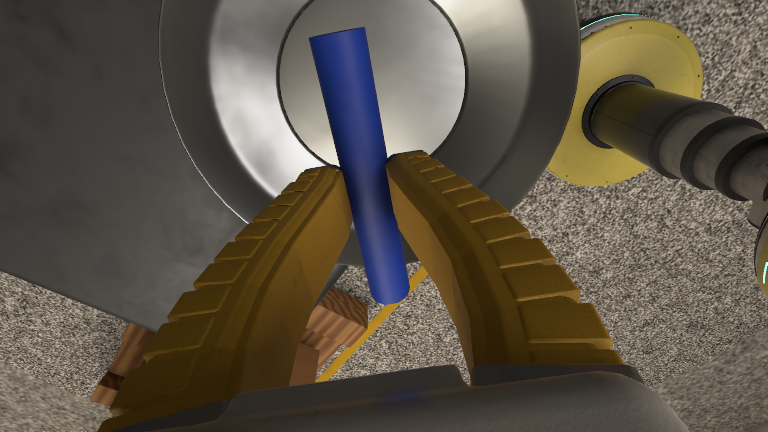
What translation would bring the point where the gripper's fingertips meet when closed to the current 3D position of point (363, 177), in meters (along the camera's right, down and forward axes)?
(-0.002, -0.005, -0.011)

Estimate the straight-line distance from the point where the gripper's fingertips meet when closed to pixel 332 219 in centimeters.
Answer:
3.2

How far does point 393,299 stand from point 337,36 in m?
0.13

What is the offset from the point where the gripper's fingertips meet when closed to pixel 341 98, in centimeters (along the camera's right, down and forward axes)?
(-0.9, -3.4, -2.7)

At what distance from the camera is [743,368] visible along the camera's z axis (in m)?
1.94

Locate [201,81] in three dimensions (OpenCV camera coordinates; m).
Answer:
(-0.169, -0.125, 0.337)

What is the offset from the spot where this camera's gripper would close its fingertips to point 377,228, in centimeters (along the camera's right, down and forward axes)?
(0.4, 1.8, 0.2)

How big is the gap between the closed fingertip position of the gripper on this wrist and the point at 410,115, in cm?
24.8

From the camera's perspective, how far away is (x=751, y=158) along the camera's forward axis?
1.970 ft

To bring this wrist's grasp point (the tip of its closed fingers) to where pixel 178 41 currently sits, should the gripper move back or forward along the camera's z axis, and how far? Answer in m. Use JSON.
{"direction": "forward", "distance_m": 0.137}

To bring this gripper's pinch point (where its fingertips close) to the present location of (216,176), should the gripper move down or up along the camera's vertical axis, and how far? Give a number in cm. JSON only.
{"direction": "up", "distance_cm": 2.7}

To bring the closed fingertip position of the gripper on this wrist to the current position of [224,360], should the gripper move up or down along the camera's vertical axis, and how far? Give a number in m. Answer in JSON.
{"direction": "down", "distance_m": 0.041}

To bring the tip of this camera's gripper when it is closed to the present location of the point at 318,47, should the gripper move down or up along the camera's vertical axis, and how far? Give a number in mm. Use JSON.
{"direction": "up", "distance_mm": 50}

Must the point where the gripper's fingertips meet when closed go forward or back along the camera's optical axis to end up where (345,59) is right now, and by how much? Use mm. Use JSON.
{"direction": "back", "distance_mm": 33}

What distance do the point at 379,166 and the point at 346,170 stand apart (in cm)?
1.4

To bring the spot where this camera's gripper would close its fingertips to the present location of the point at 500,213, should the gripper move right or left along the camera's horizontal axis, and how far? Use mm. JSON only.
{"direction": "right", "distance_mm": 40}

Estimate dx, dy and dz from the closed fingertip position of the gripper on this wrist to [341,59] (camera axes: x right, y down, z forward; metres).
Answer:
(-0.009, -0.046, -0.034)

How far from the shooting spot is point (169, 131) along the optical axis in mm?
399

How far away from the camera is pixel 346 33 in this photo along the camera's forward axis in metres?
0.13

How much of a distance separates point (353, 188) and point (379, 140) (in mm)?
24
